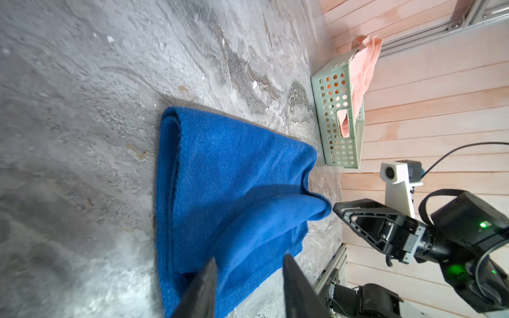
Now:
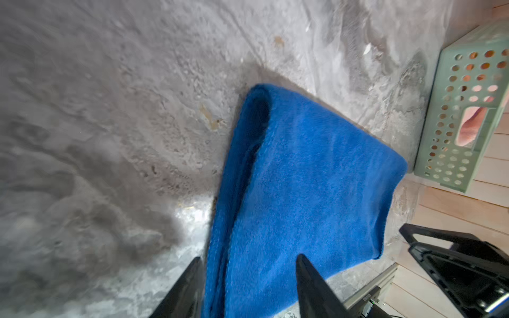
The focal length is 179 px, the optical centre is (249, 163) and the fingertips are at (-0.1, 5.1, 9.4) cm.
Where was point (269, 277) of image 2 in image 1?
[225, 279]
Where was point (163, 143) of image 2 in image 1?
[96, 178]
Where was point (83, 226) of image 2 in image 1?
[21, 269]
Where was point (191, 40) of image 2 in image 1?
[108, 97]
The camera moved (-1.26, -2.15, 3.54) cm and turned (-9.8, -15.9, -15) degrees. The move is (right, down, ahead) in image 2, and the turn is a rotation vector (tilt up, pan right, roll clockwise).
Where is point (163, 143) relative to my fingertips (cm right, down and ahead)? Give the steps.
Same point in image 1: (96, 178)
Lens distortion: small, but non-square pixels can throw off triangulation
Depth ~ 8.5 cm
Right of the camera = (x - centre x) * depth / focal length = (163 - 249) * 8.5 / 179 = -4.1 cm
Down from the camera = (y - centre y) * depth / focal length = (143 - 163) * 8.5 / 179 = -0.9 cm
From the fingertips = (right, down, depth) - fingertips = (-4.1, -0.9, 8.5) - (-0.1, 5.1, 9.4) = (-4.0, -6.0, -0.9) cm
Between the fingers? no
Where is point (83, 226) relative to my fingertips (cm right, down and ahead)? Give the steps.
Same point in image 1: (21, 269)
Lens distortion: small
Corrected for the turn = (21, 269) rotated by (9.8, 15.9, 15) degrees = (116, 173)
Parallax in y = 173 - 226 = -53 px
Pixels from centre = 173 - 163 = 10 px
Depth = (focal length * move down - pixels from centre * move ahead) / parallax = (179 * (-2.15) - 10 * 3.54) / (-53) = (-384.85 - 35.4) / (-53) = -420.25 / (-53) = 7.9 cm
Right of the camera ~ -7.4 cm
Down from the camera ~ 2.6 cm
From the fingertips = (right, down, depth) - fingertips = (-7.4, 2.6, 7.9) - (-0.1, 5.1, 9.4) = (-7.3, -2.5, -1.5) cm
Between the fingers? no
